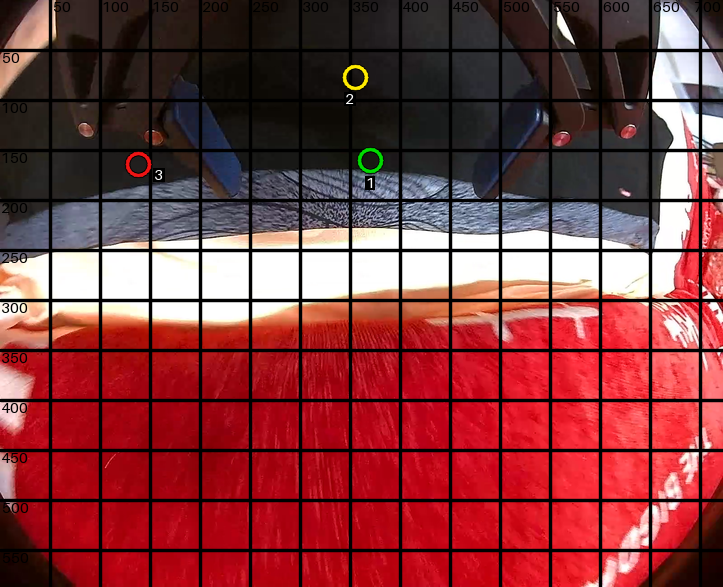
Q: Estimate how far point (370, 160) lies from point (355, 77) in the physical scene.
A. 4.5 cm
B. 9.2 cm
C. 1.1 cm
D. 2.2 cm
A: A.
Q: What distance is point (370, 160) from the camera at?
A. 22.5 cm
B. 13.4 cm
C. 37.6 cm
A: B.
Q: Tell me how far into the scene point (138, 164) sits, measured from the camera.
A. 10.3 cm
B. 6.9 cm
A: A.
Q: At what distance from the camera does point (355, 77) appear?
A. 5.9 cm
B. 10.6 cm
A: B.
